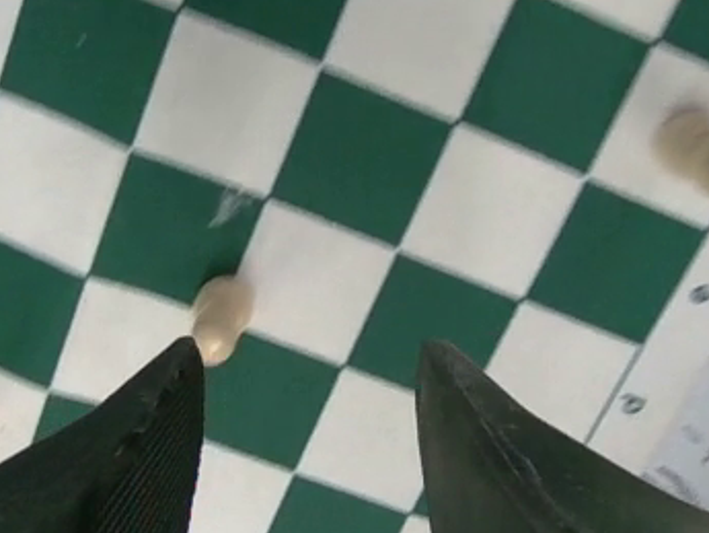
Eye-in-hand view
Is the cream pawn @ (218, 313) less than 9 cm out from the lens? No.
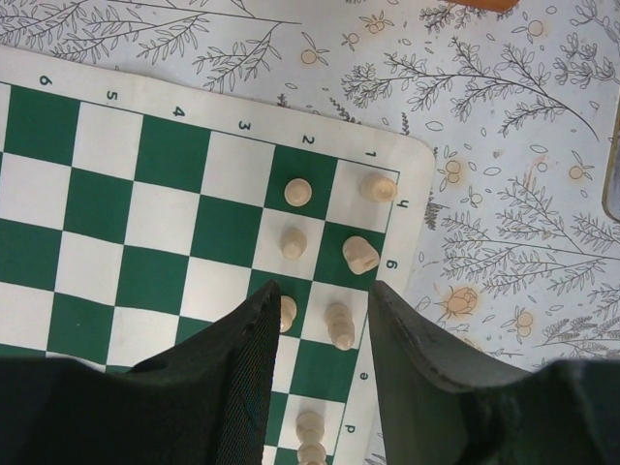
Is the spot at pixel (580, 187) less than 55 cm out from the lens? Yes.
